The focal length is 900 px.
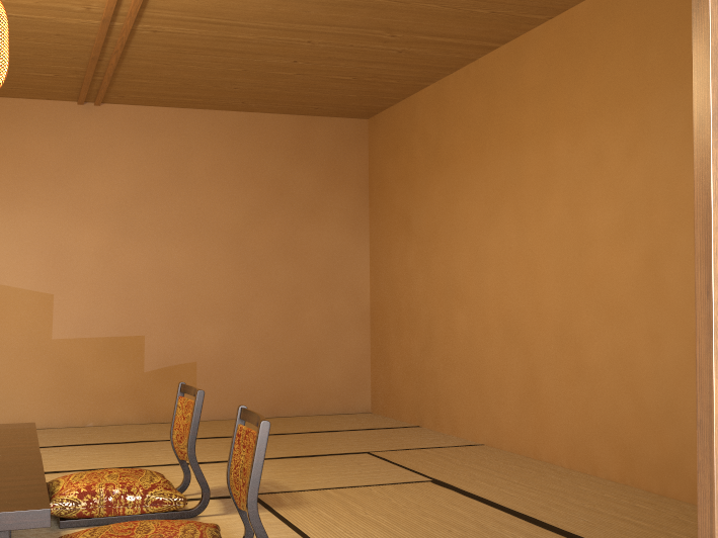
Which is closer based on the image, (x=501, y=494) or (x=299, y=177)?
(x=501, y=494)

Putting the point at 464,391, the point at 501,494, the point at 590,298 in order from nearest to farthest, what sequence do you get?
the point at 501,494, the point at 590,298, the point at 464,391

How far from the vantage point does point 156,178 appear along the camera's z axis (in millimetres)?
7043

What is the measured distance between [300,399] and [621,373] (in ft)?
11.2

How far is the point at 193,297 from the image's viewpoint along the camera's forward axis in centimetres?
711

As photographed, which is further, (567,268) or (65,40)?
(65,40)

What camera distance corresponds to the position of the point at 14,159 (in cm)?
666

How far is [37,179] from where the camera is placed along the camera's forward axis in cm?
672

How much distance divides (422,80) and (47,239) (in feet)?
9.97

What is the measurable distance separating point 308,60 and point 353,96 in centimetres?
107

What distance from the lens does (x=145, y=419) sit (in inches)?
273

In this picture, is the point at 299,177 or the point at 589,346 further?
the point at 299,177

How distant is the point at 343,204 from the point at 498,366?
97.9 inches

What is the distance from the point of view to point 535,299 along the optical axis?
527 cm

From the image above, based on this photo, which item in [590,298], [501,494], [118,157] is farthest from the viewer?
[118,157]

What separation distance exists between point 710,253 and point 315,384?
20.1ft

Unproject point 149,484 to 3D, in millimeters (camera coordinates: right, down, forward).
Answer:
(-891, 919, 3740)

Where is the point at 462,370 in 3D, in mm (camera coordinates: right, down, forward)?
(696, 689, 6094)

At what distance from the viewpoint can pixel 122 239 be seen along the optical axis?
22.7ft

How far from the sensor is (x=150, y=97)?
677cm

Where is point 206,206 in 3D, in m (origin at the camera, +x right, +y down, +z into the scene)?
(-1.23, -0.50, 7.18)

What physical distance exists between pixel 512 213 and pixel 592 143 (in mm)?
847

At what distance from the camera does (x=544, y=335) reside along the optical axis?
5177 mm
